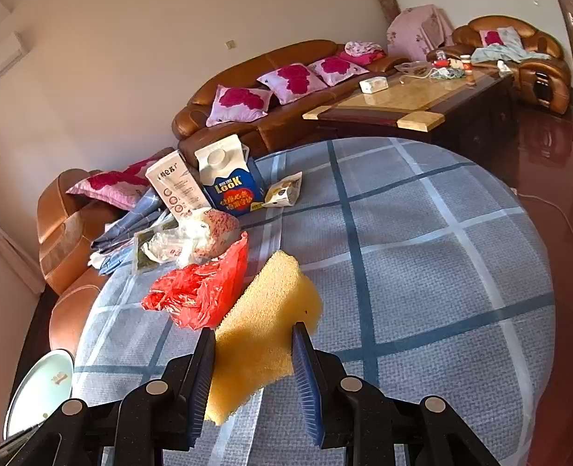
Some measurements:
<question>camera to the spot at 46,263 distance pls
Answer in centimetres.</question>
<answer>roughly 103.1 cm</answer>
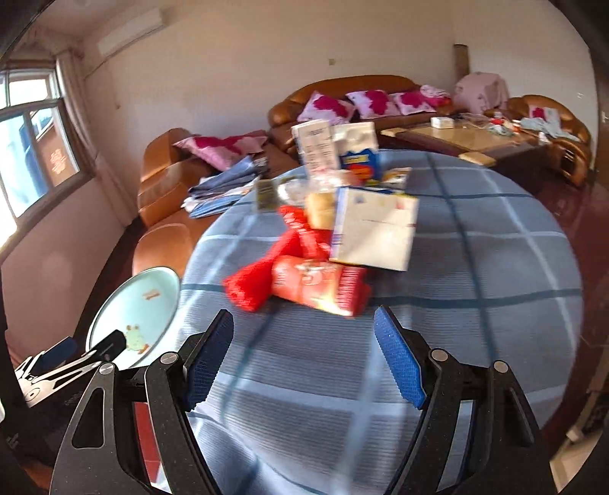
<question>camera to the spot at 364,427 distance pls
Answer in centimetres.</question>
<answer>roughly 12.1 cm</answer>
